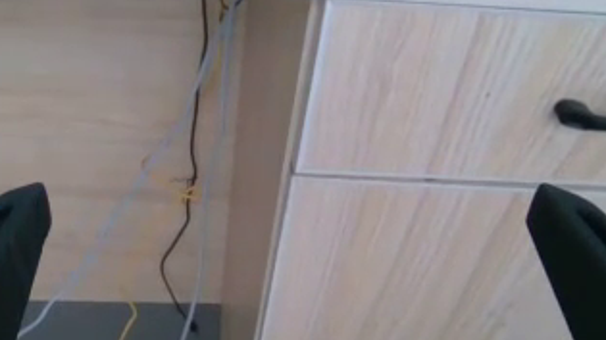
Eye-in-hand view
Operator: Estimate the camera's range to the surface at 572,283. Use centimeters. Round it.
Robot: 12 centimeters
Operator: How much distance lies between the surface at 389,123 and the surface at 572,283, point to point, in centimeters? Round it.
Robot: 32 centimeters
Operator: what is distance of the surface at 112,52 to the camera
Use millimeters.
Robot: 921 millimeters
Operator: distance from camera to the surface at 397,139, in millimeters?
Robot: 443 millimeters
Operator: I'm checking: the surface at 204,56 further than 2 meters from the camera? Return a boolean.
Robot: false
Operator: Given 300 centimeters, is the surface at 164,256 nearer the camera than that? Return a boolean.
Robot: true
